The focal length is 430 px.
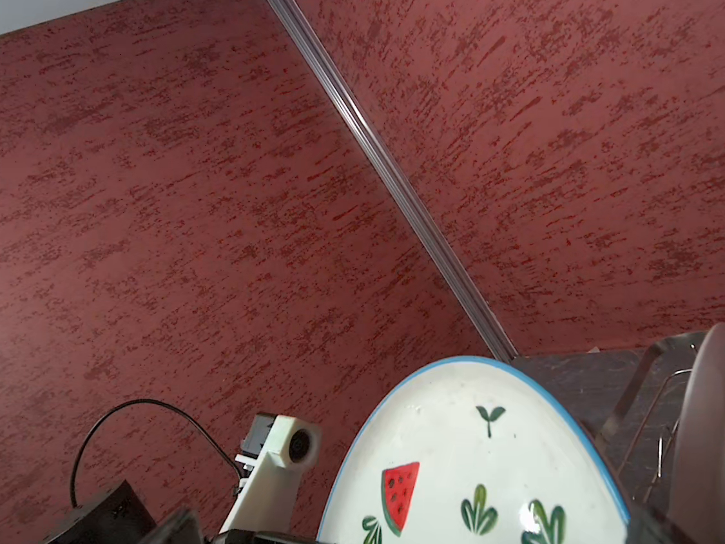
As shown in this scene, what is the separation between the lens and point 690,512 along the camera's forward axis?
0.230 meters

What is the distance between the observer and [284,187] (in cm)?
85.6

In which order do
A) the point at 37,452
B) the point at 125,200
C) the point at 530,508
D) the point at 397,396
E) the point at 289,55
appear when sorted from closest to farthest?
the point at 530,508
the point at 397,396
the point at 37,452
the point at 125,200
the point at 289,55

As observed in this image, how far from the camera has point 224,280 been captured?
2.576 ft

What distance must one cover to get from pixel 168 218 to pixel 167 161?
0.314 ft

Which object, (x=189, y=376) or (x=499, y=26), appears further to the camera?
(x=189, y=376)

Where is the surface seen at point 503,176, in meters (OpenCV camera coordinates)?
(0.235, -0.146, 0.699)

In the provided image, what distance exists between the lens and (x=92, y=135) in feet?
2.497

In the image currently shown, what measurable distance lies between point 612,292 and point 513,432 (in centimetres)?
57.5

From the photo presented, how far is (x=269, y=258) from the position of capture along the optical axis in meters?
0.819

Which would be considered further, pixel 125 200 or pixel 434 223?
pixel 434 223

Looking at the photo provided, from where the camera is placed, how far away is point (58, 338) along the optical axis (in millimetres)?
690

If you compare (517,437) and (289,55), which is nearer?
(517,437)

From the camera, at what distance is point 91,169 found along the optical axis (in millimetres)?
751

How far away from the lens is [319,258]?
0.853m

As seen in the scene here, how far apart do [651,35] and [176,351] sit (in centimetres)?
76.1

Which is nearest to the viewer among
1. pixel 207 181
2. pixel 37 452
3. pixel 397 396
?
pixel 397 396

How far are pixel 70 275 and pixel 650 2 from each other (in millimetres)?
831

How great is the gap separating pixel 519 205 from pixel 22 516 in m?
0.837

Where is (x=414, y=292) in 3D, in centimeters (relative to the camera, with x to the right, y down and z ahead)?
(11.4, 4.2, 91.0)

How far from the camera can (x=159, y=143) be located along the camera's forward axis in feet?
2.609

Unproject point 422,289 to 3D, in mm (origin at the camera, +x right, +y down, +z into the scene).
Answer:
(132, 36, 917)

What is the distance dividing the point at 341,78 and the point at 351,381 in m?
0.571
